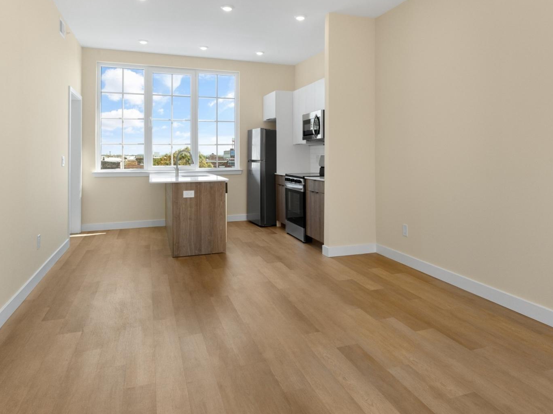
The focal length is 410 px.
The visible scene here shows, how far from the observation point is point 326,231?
474cm

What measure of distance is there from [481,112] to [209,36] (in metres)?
3.87

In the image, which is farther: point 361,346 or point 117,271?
point 117,271

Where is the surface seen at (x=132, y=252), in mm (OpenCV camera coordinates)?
(-1694, 536, 5136)

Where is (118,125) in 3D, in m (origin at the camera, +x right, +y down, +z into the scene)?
(-2.47, -1.31, 6.70)

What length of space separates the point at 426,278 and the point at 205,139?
4586mm

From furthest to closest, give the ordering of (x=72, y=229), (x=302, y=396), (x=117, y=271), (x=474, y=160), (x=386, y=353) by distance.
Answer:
(x=72, y=229)
(x=117, y=271)
(x=474, y=160)
(x=386, y=353)
(x=302, y=396)

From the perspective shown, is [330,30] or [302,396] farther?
[330,30]

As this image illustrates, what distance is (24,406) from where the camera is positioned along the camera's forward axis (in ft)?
6.74

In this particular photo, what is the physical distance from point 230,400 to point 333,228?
9.46ft

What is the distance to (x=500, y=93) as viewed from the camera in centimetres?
297

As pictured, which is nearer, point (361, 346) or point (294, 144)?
point (361, 346)

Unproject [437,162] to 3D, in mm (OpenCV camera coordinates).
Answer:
(1519, -417, 3693)

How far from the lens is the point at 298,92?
643 centimetres

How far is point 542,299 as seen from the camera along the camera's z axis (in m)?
2.74

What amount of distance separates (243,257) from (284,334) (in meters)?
2.11

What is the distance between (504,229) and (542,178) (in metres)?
0.51

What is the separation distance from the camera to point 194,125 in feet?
23.0

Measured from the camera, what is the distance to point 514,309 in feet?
9.74

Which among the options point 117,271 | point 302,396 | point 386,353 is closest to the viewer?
point 302,396

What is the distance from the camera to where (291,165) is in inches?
263

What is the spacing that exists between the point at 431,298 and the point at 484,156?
1.23m

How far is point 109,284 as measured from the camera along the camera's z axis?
3910mm
